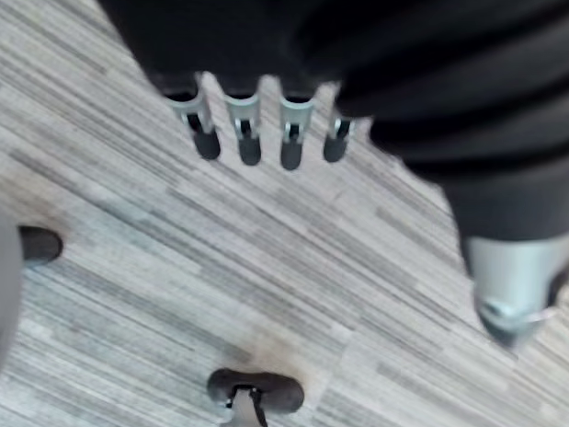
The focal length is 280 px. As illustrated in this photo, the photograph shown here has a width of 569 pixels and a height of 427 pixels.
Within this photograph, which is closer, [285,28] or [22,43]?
[285,28]

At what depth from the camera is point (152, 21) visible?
0.06 meters

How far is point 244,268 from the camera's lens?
612mm

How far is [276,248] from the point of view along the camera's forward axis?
633mm

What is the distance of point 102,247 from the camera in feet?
1.84

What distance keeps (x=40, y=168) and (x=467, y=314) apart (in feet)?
3.37

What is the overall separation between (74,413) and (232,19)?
0.71 meters

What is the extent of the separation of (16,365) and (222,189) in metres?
0.49

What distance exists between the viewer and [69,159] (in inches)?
22.52

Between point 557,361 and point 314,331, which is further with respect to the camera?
point 557,361

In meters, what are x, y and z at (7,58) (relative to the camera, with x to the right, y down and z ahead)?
(-0.554, -0.310, 0.573)

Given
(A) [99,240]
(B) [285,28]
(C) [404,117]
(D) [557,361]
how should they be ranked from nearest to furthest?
(B) [285,28], (C) [404,117], (A) [99,240], (D) [557,361]

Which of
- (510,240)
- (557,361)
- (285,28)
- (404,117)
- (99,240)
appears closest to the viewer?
(285,28)

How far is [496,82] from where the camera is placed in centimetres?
9.1

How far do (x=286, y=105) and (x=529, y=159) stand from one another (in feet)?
0.37

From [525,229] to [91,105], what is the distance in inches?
28.71

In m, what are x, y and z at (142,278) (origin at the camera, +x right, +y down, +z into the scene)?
(-0.287, 0.131, 0.568)

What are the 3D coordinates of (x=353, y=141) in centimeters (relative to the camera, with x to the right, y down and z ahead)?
(17.4, -18.2, 71.1)

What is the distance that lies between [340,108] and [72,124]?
26.78 inches

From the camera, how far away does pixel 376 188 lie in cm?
70.8

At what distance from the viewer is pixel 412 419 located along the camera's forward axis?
25.64 inches

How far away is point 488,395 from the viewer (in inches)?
27.76

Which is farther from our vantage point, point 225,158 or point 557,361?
point 557,361
